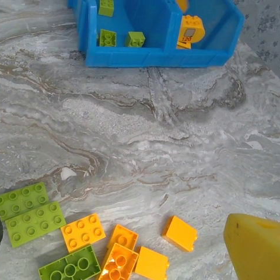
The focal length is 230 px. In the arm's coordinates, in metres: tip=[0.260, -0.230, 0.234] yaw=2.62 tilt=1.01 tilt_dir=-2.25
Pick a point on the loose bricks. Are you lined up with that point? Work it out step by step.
Loose bricks: pixel (84, 232)
Spot straight below the gripper: (68, 258)
Gap right in the image ~ 0.017 m
Gap up in the image ~ 0.028 m
Image right, in the arm's axes = (cos(yaw), sin(yaw)) = (cos(2.62), sin(2.62)) = (-0.867, 0.498)
Image up, in the arm's axes = (-sin(yaw), cos(yaw)) = (-0.498, -0.867)
Move = gap right * image right + gap up * image up = 0.017 * (-0.867, 0.498) + 0.028 * (-0.498, -0.867) = (-0.029, -0.016) m
New position = tip + move = (0.260, -0.230) + (-0.029, -0.016) = (0.231, -0.246) m
Distance to move = sqrt((-0.029)**2 + (-0.016)**2) = 0.033 m
Lined up (within 0.02 m)? 0.033 >= 0.02, so no
